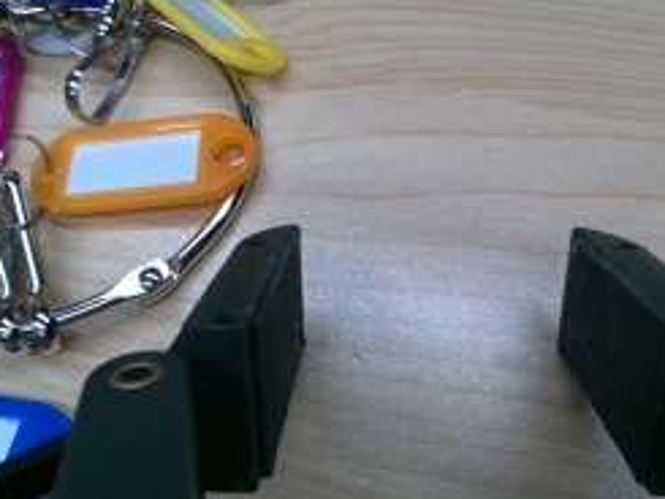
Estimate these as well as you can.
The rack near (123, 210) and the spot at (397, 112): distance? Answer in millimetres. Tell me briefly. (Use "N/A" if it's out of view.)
N/A
